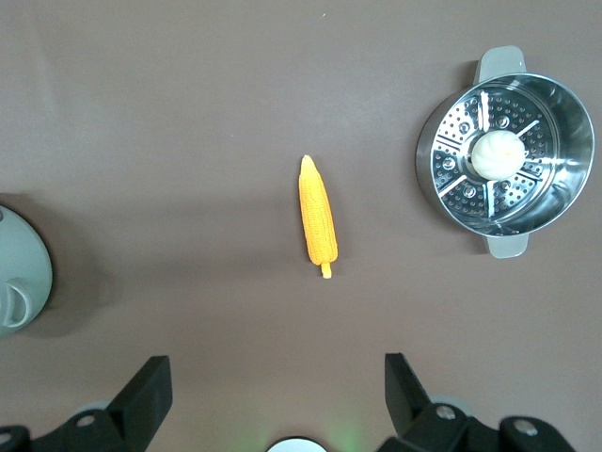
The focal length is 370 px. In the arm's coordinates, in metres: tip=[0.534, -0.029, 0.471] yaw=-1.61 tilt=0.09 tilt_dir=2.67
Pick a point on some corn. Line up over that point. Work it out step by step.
Corn: at (319, 220)
Where the gripper would land: (304, 210)
Error right in the picture ≈ 0.025 m
Error up in the picture ≈ -0.016 m
Picture right, in the arm's axes = (cos(yaw), sin(yaw)) = (cos(-1.61), sin(-1.61)) = (-0.039, -0.999)
Picture up, in the arm's axes = (-sin(yaw), cos(yaw)) = (0.999, -0.039)
Move = error right × picture right + error up × picture up = 0.025 × (-0.039, -0.999) + (-0.016) × (0.999, -0.039) = (-0.017, -0.024) m
Target = tip + move = (0.534, -0.029) + (-0.017, -0.024) = (0.517, -0.053) m
Length of the move = √((-0.017)² + (-0.024)²) = 0.029 m
Already lined up (within 0.02 m)? 0.029 ≥ 0.02, so no
